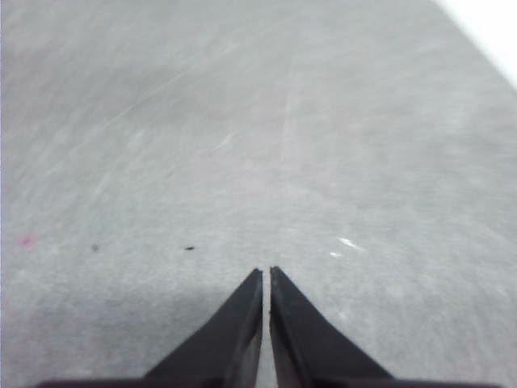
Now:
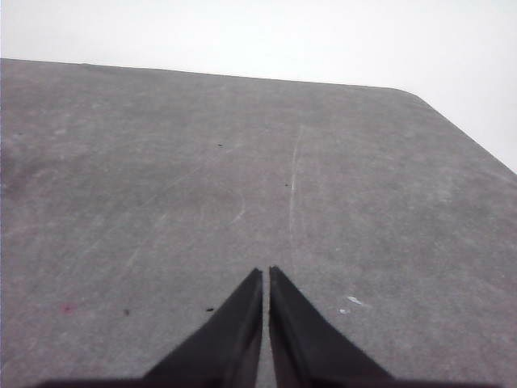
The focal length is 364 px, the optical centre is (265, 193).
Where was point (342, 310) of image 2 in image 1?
[332, 253]
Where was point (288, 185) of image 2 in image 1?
[284, 105]
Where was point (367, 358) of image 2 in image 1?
on the gripper
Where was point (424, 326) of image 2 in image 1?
[418, 273]
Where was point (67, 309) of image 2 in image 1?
[26, 242]
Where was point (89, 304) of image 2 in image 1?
[51, 237]
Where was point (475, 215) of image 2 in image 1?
[484, 150]
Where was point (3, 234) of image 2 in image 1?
out of view
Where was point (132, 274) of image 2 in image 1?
[102, 203]
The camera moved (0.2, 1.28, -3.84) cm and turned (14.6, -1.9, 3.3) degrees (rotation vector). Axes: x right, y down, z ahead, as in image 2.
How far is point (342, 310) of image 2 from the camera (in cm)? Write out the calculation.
Same point in image 1: (332, 253)
Lens distortion: small
With the camera's turn undone = (332, 253) rotated by (-14.6, 1.9, -3.3) degrees = (357, 351)
Parallax in y = 351 − 310 = 41 px
Pixels from centre = 351 − 193 = 158 px
Depth = (focal length × move down − pixels from centre × move ahead) / parallax = (364 × 1.28 − 158 × (-3.84)) / 41 = (465.92 − (-606.72)) / 41 = 1072.64 / 41 = 26.2 cm
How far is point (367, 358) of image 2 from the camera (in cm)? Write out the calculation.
Same point in image 1: it moves with the camera, so can't triangulate
Estimated depth ≈ 7.4 cm
